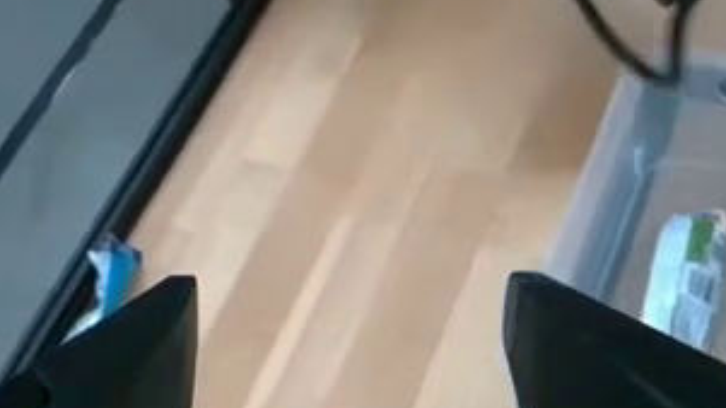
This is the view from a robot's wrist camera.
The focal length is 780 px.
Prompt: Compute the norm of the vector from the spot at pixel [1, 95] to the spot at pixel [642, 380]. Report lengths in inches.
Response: approx 93 inches

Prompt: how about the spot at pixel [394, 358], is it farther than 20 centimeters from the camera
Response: Yes.

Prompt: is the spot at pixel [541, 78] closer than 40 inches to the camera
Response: Yes.

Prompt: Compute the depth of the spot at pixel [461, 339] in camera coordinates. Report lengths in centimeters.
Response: 45 centimeters, roughly.

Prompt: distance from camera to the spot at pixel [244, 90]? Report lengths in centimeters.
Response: I'd say 61 centimeters.

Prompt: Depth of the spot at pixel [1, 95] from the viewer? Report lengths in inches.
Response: Roughly 84 inches from the viewpoint.

